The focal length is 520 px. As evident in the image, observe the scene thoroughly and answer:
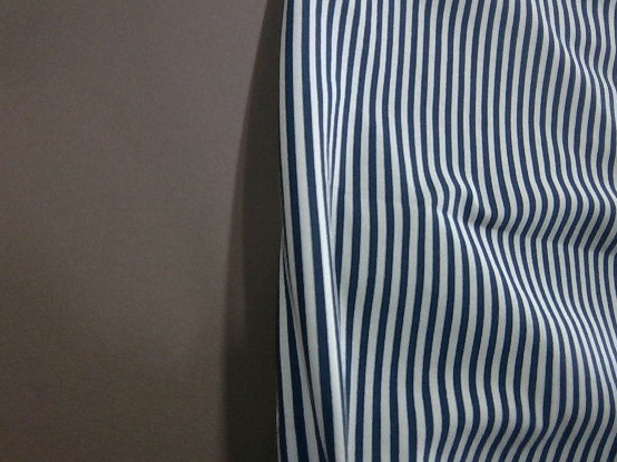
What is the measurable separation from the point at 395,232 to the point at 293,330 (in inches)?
2.25

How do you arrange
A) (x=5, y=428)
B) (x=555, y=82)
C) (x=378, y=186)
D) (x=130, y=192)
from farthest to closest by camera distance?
(x=555, y=82) > (x=378, y=186) > (x=130, y=192) > (x=5, y=428)

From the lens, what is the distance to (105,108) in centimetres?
18.0

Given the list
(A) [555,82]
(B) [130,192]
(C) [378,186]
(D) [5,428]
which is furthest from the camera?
(A) [555,82]

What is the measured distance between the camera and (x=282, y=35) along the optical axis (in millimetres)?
203

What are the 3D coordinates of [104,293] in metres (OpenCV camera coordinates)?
(-0.066, 0.020, 0.167)

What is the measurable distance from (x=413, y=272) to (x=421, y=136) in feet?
0.190

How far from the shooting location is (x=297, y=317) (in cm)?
16.2

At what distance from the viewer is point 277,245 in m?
0.192

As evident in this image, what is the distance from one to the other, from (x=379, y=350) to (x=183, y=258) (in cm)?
7.8

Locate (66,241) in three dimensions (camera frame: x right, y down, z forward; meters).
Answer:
(-0.078, 0.003, 0.166)

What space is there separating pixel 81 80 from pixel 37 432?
11.5 centimetres

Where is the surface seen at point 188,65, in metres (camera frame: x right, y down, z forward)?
(-0.045, -0.062, 0.194)

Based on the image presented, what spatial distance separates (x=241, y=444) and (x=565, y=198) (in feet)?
0.545

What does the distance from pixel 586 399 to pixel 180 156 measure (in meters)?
0.186

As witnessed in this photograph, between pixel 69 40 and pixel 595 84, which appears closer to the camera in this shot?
pixel 69 40

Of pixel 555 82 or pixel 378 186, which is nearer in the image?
pixel 378 186

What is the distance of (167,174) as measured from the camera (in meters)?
0.183

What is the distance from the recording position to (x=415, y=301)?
19.5 cm

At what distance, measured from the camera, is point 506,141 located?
0.744ft

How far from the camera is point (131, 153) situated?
18.0 cm

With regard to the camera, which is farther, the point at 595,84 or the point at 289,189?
the point at 595,84

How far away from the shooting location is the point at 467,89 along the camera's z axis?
0.228m
